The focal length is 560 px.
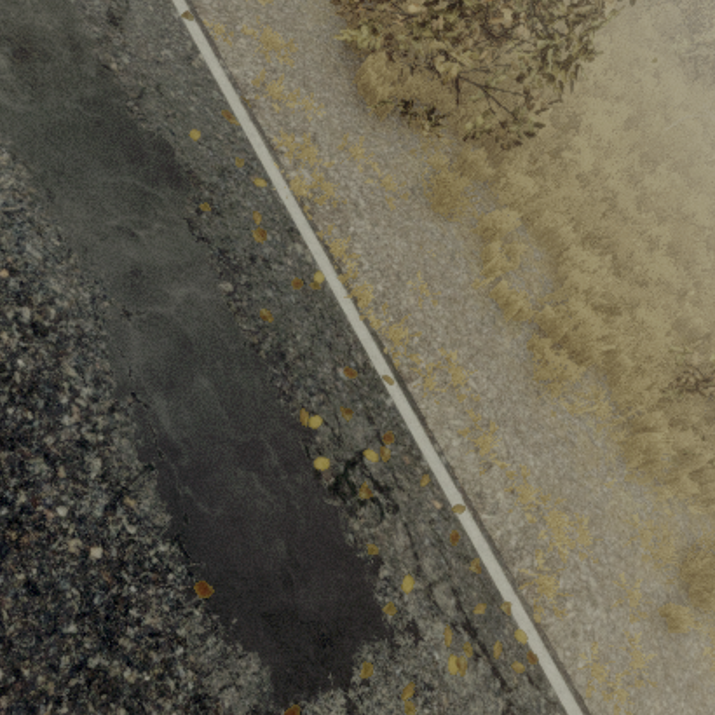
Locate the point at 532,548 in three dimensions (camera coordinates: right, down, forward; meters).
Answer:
(1.82, 2.02, 5.97)

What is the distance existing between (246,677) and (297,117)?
5988 mm

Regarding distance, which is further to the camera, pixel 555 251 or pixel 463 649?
pixel 555 251

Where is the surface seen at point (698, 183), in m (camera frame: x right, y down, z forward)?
(6.27, -3.20, 11.02)

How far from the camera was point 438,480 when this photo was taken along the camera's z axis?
18.2 feet

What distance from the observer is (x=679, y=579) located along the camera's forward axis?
22.6 feet

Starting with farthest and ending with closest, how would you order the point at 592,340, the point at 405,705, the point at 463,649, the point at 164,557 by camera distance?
the point at 592,340 → the point at 463,649 → the point at 405,705 → the point at 164,557

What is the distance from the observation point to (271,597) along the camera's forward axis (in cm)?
421

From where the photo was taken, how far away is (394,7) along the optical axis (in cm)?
827

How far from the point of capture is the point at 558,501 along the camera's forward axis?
6.37 metres

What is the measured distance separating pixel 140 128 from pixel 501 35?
14.5ft

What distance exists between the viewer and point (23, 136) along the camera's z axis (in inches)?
185

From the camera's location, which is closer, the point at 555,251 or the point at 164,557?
the point at 164,557

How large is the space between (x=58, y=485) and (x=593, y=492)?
576cm

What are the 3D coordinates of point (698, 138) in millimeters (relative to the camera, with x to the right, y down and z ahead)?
(6751, -4350, 11902)

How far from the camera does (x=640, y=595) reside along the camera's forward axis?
6.27m

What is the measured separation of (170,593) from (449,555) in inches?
102

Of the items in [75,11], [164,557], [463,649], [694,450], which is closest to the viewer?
[164,557]

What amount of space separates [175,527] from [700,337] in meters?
8.92

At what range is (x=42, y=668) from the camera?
3.32m

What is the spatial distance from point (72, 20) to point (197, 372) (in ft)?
12.8

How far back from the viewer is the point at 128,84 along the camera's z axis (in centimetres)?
552

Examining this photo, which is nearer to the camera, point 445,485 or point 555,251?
point 445,485
